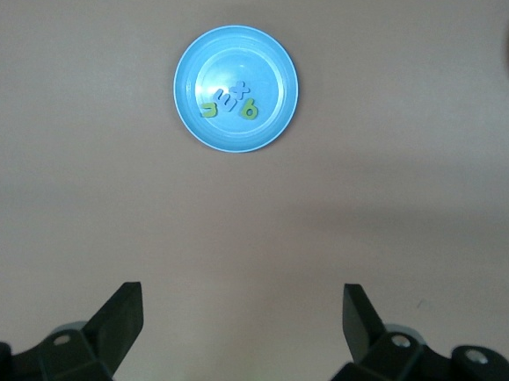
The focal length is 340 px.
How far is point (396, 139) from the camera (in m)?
0.58
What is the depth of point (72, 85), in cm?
56.6
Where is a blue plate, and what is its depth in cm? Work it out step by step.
Position in the image: (236, 82)
Edge pixels: (236, 25), (236, 152)
Apparent span = 152 − 25 = 127 px
Real span ≈ 20.0 cm
Depth = focal length × real span ÷ apparent span = 340 × 20.0 ÷ 127 = 53.5 cm
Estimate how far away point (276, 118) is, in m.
0.56
